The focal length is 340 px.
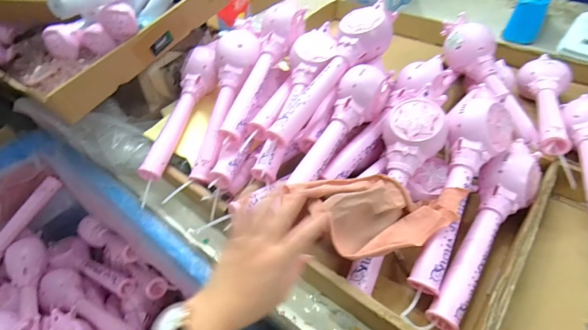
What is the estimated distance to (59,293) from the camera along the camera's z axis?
0.68m

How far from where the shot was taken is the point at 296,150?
541mm

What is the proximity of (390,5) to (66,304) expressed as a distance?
1128 mm

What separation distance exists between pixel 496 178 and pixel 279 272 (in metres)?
0.34

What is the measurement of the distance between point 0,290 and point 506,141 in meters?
0.96

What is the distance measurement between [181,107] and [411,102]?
0.39 metres

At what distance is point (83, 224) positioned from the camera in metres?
0.80

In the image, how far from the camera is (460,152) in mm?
469

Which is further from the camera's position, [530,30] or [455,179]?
[530,30]

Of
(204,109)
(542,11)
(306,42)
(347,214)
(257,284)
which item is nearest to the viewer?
(257,284)

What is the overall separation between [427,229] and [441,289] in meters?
0.07

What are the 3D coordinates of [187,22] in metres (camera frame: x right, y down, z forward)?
(-0.194, -0.262, 0.622)

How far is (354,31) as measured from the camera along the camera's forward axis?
0.54 metres

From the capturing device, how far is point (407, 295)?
0.44 meters

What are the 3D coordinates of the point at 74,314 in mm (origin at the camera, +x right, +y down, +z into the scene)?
(-424, 289, 655)

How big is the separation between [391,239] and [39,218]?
2.486 ft

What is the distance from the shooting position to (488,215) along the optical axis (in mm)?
463

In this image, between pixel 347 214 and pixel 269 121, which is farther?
pixel 269 121

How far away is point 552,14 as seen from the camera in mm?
949

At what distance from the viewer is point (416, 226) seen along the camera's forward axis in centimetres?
43.9

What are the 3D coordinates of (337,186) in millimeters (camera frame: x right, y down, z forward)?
(58, 29, 454)

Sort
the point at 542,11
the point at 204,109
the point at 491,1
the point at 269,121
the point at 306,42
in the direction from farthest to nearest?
the point at 491,1 > the point at 542,11 > the point at 204,109 > the point at 306,42 > the point at 269,121

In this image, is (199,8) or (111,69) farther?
(199,8)
